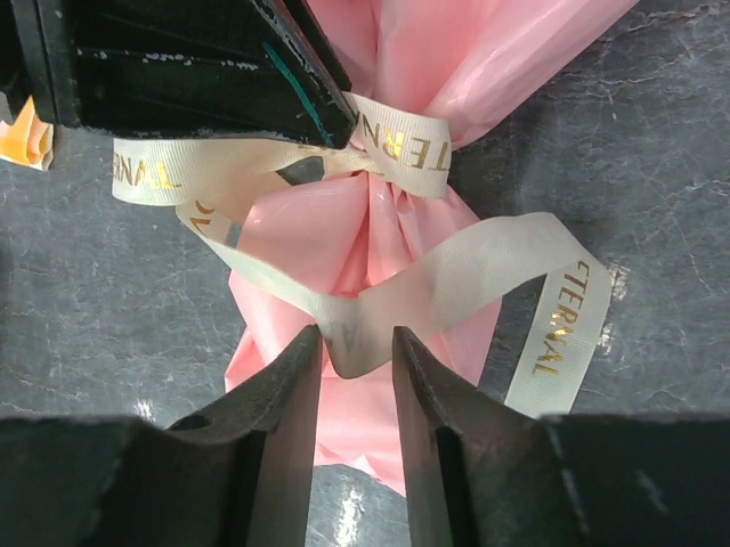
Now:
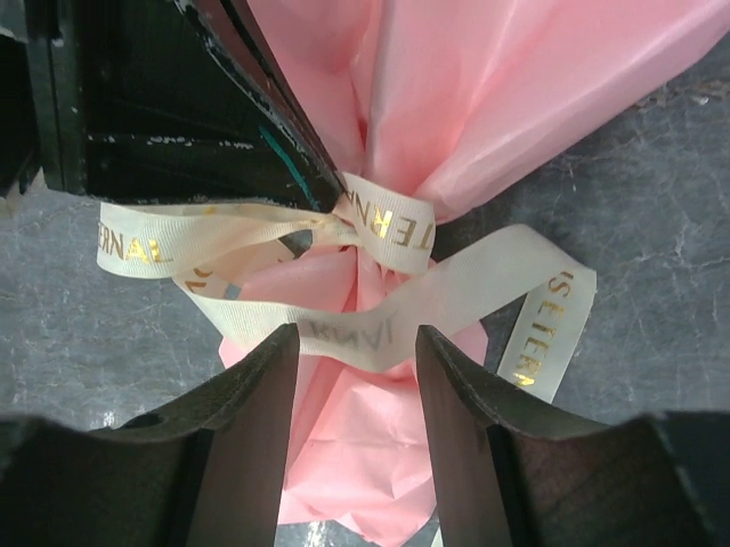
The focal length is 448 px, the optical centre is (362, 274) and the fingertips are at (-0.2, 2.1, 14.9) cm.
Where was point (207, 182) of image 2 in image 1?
[210, 116]
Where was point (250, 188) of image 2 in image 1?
[257, 121]
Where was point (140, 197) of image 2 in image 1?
[141, 129]
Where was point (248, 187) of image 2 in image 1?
[255, 120]
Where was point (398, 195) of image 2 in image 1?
[410, 115]
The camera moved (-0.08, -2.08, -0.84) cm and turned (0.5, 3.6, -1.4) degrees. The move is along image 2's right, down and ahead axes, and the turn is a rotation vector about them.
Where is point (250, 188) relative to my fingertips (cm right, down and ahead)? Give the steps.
Match in image 1: (257, 121)
Lens distortion: small
With the camera's turn undone = (257, 121) rotated by (-0.5, -3.6, 1.4) degrees = (231, 120)
Shift in y = 120 - 188 = -68 px
Pixels from centre = 120 - 274 = -154 px
Depth = (focal length * move down - pixels from centre * move ahead) / shift = (448 * (-2.08) - (-154) * (-0.84)) / (-68) = (-931.84 - 129.36) / (-68) = -1061.2 / (-68) = 15.6 cm
Right of the camera = (x - centre x) * depth / focal length = (250 - 362) * 15.6 / 448 = -3.9 cm
Down from the camera = (y - centre y) * depth / focal length = (188 - 274) * 15.6 / 448 = -3.0 cm
From the fingertips = (right, down, depth) - fingertips = (-3.9, -3.0, 15.6) - (-0.2, 2.1, 14.9) = (-3.7, -5.1, 0.7) cm
Between the fingers? no
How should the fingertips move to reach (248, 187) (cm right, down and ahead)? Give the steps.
Match in image 1: (255, 120)
Lens distortion: small
With the camera's turn undone = (255, 120) rotated by (-0.5, -3.6, 1.4) degrees = (229, 119)
Shift in y = 119 - 187 = -68 px
Pixels from centre = 119 - 274 = -155 px
Depth = (focal length * move down - pixels from centre * move ahead) / shift = (448 * (-2.08) - (-155) * (-0.84)) / (-68) = (-931.84 - 130.2) / (-68) = -1062.04 / (-68) = 15.6 cm
Right of the camera = (x - centre x) * depth / focal length = (248 - 362) * 15.6 / 448 = -4.0 cm
Down from the camera = (y - centre y) * depth / focal length = (187 - 274) * 15.6 / 448 = -3.0 cm
From the fingertips = (right, down, depth) - fingertips = (-4.0, -3.0, 15.6) - (-0.2, 2.1, 14.9) = (-3.8, -5.1, 0.7) cm
Between the fingers? no
